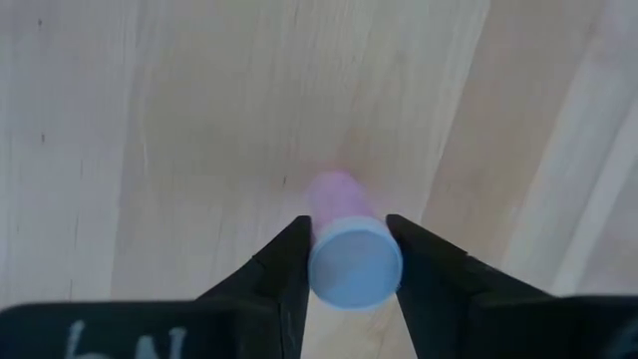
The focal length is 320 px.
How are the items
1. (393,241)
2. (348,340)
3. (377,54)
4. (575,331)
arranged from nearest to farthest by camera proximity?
(575,331)
(393,241)
(377,54)
(348,340)

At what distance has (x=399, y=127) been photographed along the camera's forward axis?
0.15 meters

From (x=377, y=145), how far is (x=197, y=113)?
8.1cm

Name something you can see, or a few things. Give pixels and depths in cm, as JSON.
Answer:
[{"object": "pink bottle", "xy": [343, 239], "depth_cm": 8.4}]

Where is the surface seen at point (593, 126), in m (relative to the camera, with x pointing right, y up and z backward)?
(0.131, 0.024, -0.151)

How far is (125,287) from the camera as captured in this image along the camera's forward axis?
0.512 feet

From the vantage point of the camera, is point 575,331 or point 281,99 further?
point 281,99

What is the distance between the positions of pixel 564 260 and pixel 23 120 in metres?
0.27

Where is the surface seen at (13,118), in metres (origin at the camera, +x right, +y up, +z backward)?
(-0.130, 0.025, -0.135)

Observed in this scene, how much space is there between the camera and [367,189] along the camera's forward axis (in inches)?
5.96

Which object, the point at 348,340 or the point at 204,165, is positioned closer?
the point at 204,165

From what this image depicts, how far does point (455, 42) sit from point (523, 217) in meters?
0.09

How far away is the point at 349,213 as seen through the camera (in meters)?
0.09

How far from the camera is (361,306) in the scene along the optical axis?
8.8cm

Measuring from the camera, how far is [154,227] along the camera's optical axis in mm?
150

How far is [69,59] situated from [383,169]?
142 millimetres

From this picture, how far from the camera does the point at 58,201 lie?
0.474ft

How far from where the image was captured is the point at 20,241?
5.81 inches
